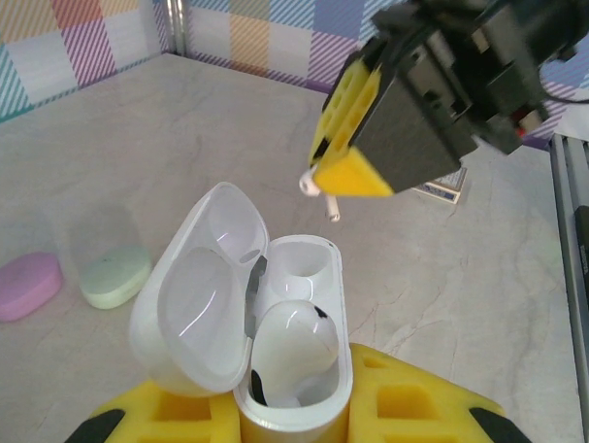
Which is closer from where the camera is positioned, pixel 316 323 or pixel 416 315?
pixel 316 323

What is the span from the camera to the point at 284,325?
0.210 ft

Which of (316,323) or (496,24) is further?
(496,24)

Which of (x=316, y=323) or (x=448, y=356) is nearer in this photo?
(x=316, y=323)

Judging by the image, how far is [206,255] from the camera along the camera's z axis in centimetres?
7.5

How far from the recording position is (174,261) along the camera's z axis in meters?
0.065

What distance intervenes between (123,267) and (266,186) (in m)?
0.194

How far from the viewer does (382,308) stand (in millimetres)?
331

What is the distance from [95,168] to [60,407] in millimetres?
287

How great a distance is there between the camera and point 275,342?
6.4cm

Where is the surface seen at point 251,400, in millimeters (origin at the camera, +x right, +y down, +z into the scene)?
(-7, 29, 61)

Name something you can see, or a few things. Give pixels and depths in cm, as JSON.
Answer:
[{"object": "white case", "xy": [199, 316], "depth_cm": 6.4}, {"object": "white earbud", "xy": [290, 349], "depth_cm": 6.3}]

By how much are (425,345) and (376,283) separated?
0.070 metres

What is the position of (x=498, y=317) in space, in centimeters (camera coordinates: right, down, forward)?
(18.0, 8.4, 33.3)

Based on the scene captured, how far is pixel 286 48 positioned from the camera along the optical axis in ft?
2.409

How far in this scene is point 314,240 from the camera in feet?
0.345

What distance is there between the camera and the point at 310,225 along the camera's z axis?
40.5cm

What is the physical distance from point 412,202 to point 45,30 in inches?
22.94
